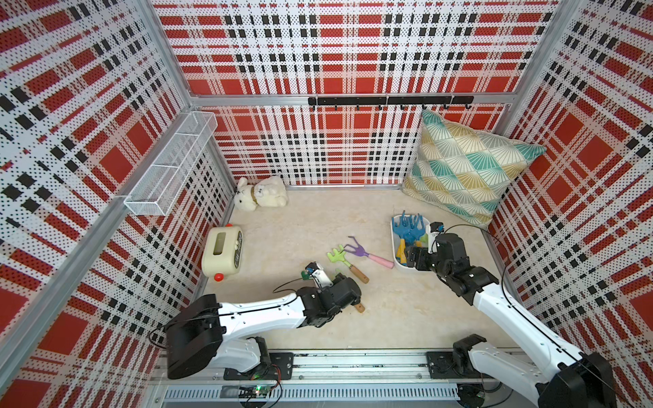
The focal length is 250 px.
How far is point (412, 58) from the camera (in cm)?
82.7
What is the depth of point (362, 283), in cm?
91.8
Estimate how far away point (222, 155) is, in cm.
113.6
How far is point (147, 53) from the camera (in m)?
0.740
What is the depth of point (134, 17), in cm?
69.3
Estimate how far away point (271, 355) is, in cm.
76.5
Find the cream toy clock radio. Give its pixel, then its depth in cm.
(222, 250), 90.0 cm
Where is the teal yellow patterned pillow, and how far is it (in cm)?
(460, 171), 93.6 cm
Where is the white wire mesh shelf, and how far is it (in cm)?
(154, 193), 69.9 cm
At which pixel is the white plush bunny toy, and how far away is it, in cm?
(271, 191), 106.7 cm
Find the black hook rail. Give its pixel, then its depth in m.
(445, 100), 0.906 m
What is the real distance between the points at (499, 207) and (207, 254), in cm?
116.7
